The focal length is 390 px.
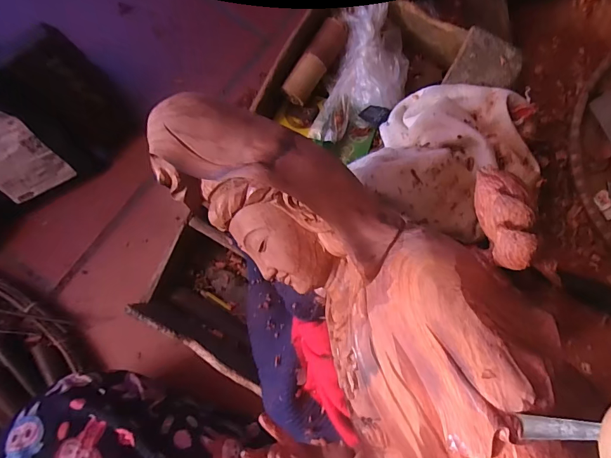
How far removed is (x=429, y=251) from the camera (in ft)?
0.568

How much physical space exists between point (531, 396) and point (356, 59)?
34.5 centimetres

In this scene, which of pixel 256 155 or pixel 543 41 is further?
pixel 543 41

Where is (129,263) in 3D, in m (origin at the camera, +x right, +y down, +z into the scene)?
(-0.201, 0.040, 0.488)

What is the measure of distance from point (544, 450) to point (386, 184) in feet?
0.623

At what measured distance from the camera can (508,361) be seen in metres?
0.147

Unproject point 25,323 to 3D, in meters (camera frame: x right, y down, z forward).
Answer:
(-0.304, 0.104, 0.479)

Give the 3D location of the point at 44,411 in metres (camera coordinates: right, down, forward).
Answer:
(-0.208, 0.149, 0.350)

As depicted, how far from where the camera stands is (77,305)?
0.490 meters

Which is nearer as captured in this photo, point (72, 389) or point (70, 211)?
point (72, 389)

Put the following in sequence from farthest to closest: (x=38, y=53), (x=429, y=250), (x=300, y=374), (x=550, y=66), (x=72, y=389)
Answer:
1. (x=550, y=66)
2. (x=38, y=53)
3. (x=72, y=389)
4. (x=300, y=374)
5. (x=429, y=250)

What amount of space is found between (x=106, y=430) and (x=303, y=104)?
0.344 m

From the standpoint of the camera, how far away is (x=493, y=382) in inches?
5.70

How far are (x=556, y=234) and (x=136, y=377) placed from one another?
48.0 centimetres

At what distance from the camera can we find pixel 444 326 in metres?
0.157

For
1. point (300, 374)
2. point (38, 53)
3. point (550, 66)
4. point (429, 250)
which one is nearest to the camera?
point (429, 250)

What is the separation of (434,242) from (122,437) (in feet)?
1.000

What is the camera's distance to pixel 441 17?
1.586 ft

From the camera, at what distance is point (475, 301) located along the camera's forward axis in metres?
0.159

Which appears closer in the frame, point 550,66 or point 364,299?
point 364,299

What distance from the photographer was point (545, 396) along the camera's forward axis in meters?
0.140

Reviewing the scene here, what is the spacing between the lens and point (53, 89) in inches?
16.80

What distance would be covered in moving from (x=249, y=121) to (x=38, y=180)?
1.259 ft
